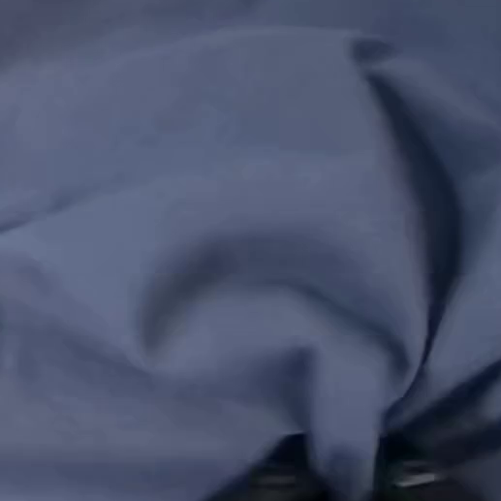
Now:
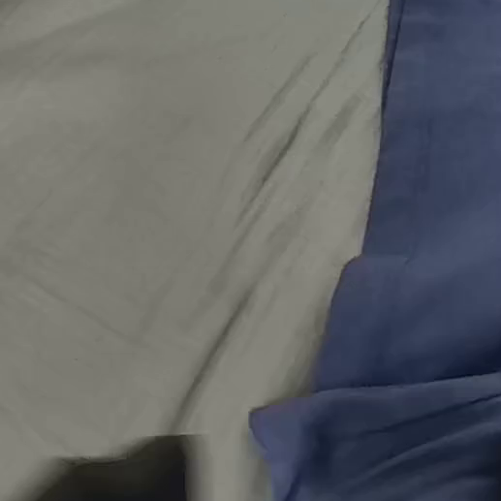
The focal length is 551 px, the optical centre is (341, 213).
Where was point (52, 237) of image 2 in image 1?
out of view
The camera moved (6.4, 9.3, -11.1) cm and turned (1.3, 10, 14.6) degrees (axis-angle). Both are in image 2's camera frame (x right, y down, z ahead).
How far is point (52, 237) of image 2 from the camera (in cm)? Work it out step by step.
In image 1: out of view, so can't triangulate
Estimated depth ≈ 18.5 cm
